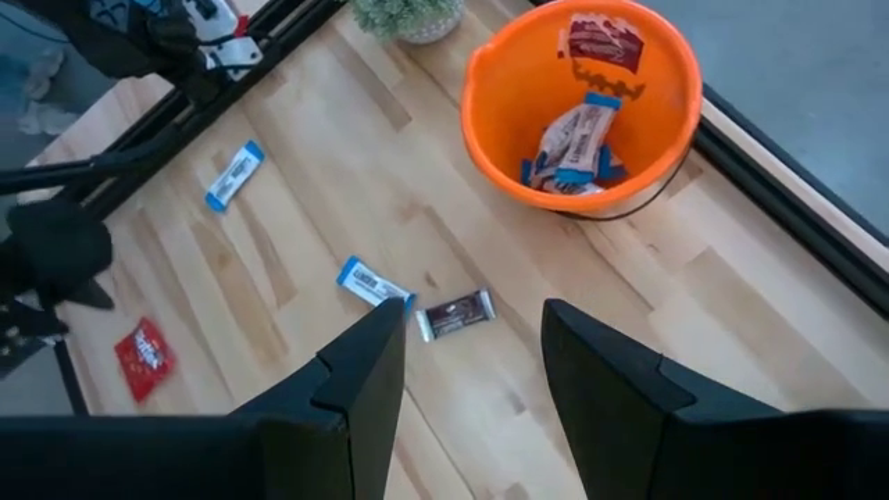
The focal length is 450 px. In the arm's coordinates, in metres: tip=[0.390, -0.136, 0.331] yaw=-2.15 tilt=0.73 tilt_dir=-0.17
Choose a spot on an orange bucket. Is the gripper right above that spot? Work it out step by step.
Orange bucket: pixel (532, 75)
Going straight down, the gripper lands at: (575, 368)
Gap right in the picture ≈ -0.012 m
Gap up in the picture ≈ 0.248 m
Picture right, in the arm's axes = (cos(yaw), sin(yaw)) = (cos(-2.15), sin(-2.15)) = (-0.547, -0.837)
Picture up, in the arm's axes = (-sin(yaw), cos(yaw)) = (0.837, -0.547)
Move = gap right × picture right + gap up × picture up = -0.012 × (-0.547, -0.837) + 0.248 × (0.837, -0.547) = (0.214, -0.126) m
Target = tip + move = (0.390, -0.136) + (0.214, -0.126) = (0.604, -0.262) m
Distance to move = √(0.214² + (-0.126)²) = 0.248 m
Lined up (within 0.02 m)? 0.248 ≥ 0.02, so no
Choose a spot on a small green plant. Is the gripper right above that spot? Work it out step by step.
Small green plant: pixel (386, 21)
Going straight down, the gripper lands at: (575, 368)
Gap right in the picture ≈ -0.153 m
Gap up in the picture ≈ 0.340 m
Picture right, in the arm's axes = (cos(yaw), sin(yaw)) = (cos(-2.15), sin(-2.15)) = (-0.547, -0.837)
Picture up, in the arm's axes = (-sin(yaw), cos(yaw)) = (0.837, -0.547)
Move = gap right × picture right + gap up × picture up = -0.153 × (-0.547, -0.837) + 0.340 × (0.837, -0.547) = (0.368, -0.058) m
Target = tip + move = (0.390, -0.136) + (0.368, -0.058) = (0.758, -0.194) m
Distance to move = √(0.368² + (-0.058)²) = 0.373 m
Lined up (within 0.02 m)? 0.373 ≥ 0.02, so no
